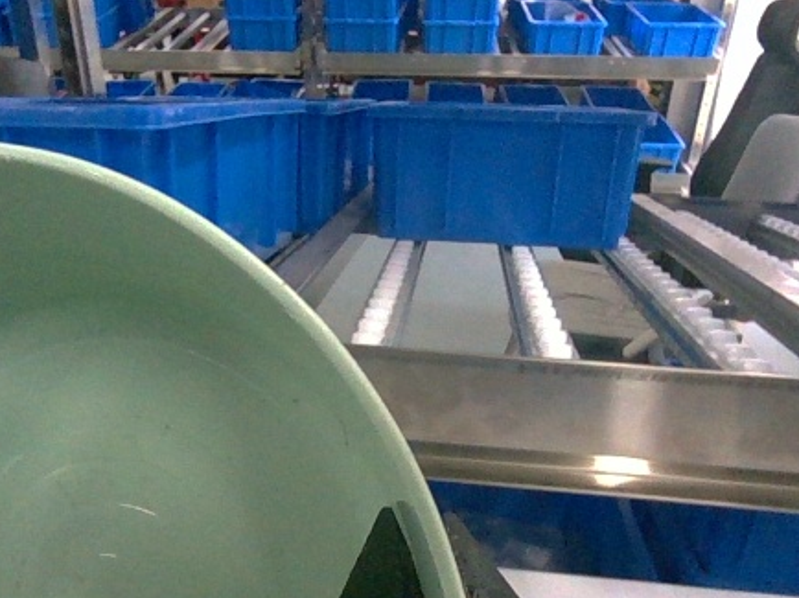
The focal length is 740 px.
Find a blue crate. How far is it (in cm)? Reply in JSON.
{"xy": [503, 166], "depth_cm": 90.0}
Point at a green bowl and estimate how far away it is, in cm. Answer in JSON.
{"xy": [61, 499], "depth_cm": 11.7}
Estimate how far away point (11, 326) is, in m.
0.11
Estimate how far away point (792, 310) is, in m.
0.67
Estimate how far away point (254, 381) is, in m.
0.10
